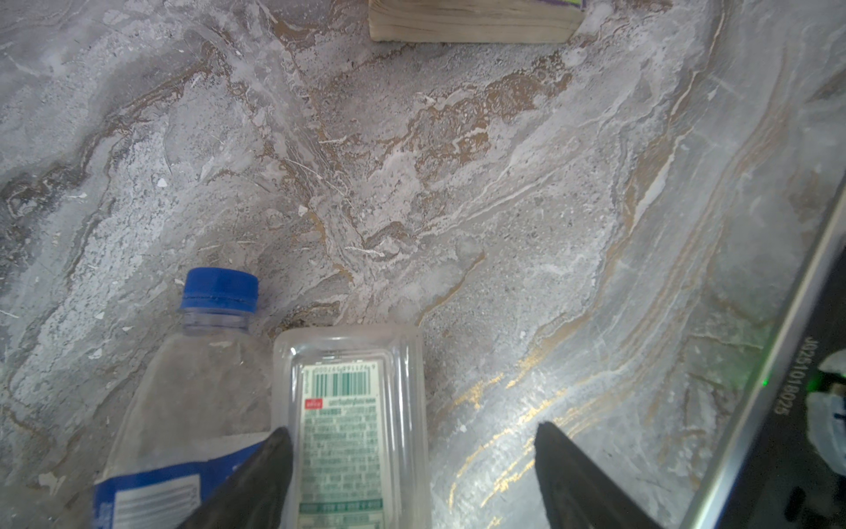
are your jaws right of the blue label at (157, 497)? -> Yes
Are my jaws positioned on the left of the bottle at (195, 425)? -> No
